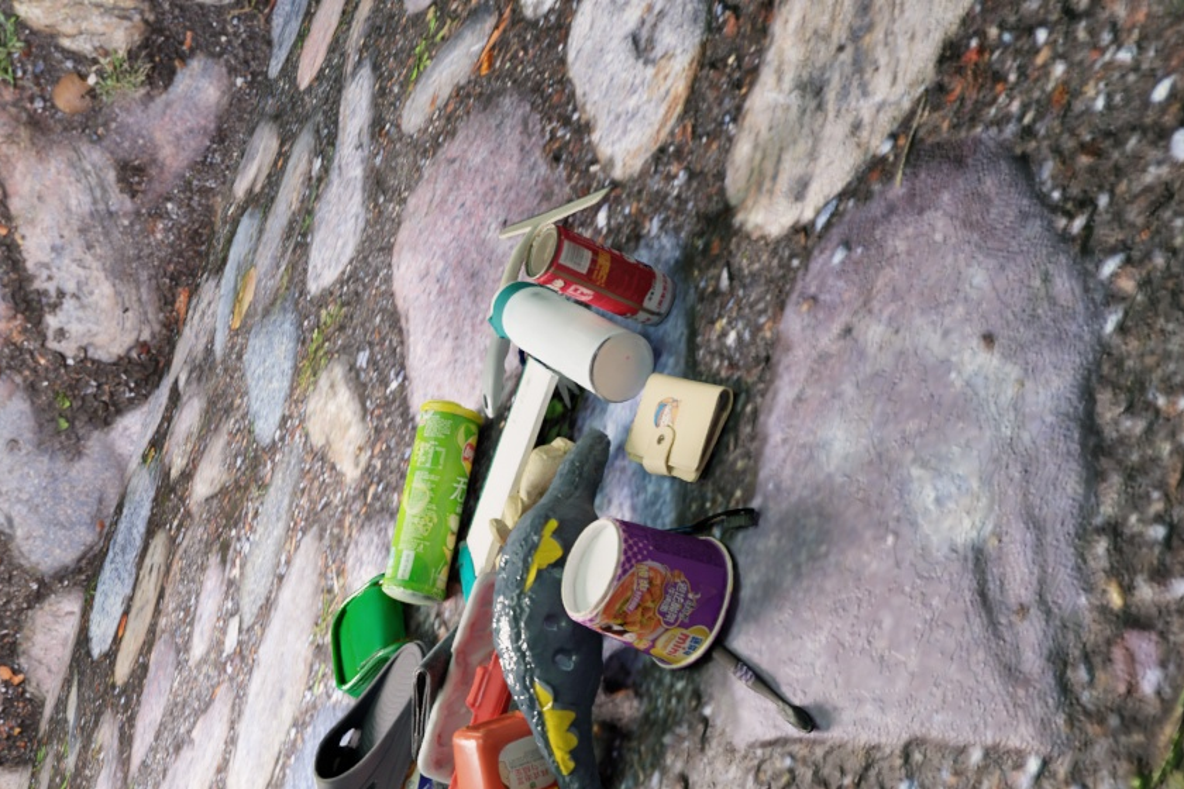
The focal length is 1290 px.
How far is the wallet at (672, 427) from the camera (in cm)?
110.3
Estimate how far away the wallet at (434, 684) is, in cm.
123.9
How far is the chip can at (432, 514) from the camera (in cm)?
142.0
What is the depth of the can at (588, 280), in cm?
116.5
